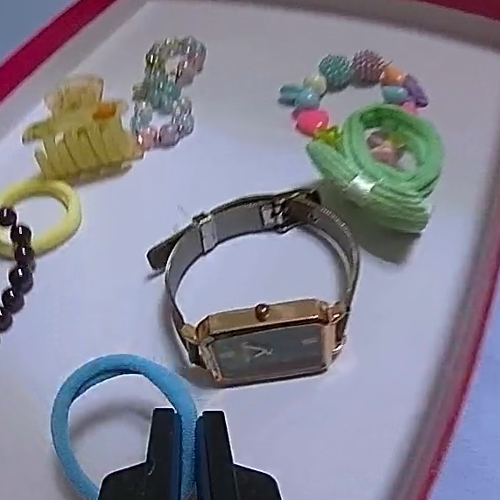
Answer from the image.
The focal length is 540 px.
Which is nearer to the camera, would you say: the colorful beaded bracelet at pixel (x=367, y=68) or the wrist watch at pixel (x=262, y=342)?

Looks like the wrist watch.

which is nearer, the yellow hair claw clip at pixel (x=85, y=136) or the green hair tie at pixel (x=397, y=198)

The green hair tie is closer.

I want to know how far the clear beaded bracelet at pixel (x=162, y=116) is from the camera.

It's 0.214 meters away.

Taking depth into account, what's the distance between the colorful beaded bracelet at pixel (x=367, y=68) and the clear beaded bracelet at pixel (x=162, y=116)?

My estimate is 0.086 meters.

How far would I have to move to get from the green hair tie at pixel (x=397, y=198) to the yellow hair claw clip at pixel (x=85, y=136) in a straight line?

They're about 0.110 meters apart.

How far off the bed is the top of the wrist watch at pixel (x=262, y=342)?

Its top is 0.023 meters up.

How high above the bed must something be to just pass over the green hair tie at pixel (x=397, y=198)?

Its top is 0.021 meters up.

